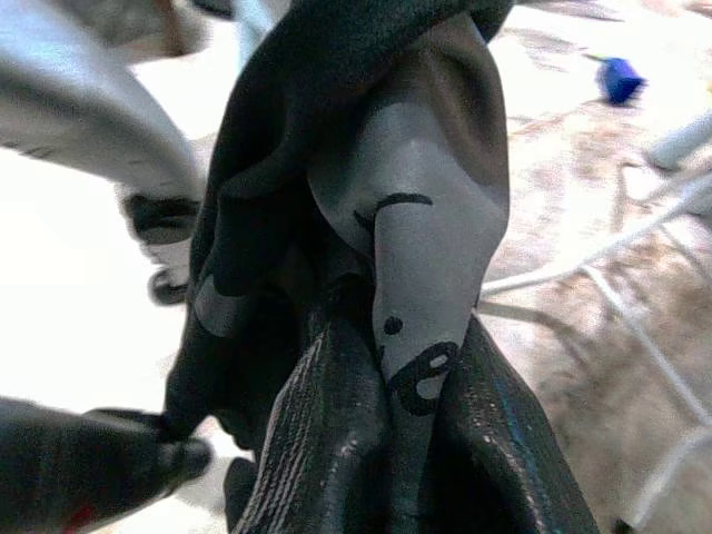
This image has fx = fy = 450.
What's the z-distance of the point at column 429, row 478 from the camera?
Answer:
The point at column 429, row 478 sits about 6 cm away.
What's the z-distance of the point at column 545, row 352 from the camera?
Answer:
The point at column 545, row 352 sits about 86 cm away.
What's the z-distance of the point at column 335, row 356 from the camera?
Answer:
The point at column 335, row 356 sits about 6 cm away.
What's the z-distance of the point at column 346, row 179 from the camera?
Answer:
The point at column 346, row 179 sits about 7 cm away.
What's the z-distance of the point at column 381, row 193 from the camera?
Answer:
The point at column 381, row 193 sits about 7 cm away.
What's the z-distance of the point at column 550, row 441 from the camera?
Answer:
The point at column 550, row 441 sits about 6 cm away.
